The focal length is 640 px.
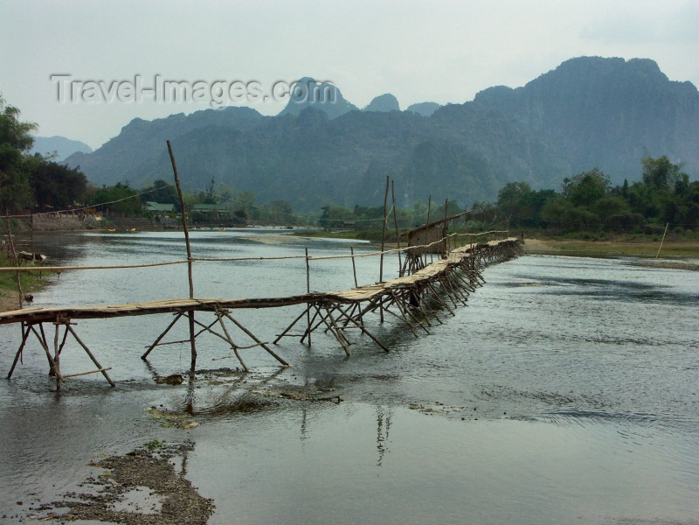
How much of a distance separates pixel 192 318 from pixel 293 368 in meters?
2.06

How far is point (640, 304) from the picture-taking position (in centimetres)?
2167

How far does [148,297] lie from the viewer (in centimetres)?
2103

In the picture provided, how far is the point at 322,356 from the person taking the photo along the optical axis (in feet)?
42.3

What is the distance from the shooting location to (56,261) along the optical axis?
3119 centimetres

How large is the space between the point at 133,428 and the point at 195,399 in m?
1.46

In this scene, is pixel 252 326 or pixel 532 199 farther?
pixel 532 199

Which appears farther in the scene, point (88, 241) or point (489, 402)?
point (88, 241)

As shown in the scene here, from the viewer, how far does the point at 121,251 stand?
1678 inches

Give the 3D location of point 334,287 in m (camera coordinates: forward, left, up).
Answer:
(25.20, 0.61, -0.99)

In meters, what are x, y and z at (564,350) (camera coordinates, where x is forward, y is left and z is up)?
(14.03, -4.74, -1.94)

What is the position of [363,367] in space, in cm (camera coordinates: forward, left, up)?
(1199, -27, -199)

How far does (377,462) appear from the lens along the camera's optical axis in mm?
7555

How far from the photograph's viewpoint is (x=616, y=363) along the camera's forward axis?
505 inches

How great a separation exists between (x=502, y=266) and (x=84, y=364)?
31.5 m

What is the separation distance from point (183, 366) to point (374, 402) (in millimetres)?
4008

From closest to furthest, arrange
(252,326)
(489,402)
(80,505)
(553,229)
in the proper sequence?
(80,505) < (489,402) < (252,326) < (553,229)

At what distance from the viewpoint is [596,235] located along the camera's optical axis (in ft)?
181

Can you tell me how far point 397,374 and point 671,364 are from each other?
577 centimetres

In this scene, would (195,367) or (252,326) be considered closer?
(195,367)

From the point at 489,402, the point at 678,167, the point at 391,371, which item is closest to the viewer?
the point at 489,402

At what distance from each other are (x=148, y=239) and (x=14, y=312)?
178 feet

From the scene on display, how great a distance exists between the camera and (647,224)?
54.2 m
